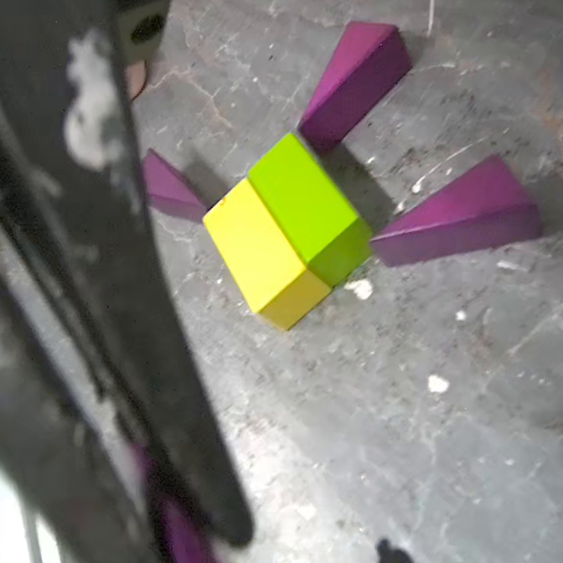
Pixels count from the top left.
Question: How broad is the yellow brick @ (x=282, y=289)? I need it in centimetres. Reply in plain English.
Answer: To grasp the yellow brick @ (x=282, y=289), the gripper must open about 2.8 centimetres.

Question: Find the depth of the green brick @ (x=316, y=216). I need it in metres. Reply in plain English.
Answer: The camera sees the green brick @ (x=316, y=216) at a depth of 0.243 metres.

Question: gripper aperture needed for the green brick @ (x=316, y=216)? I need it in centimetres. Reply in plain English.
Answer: Edge to edge, the green brick @ (x=316, y=216) spans 3.0 centimetres.

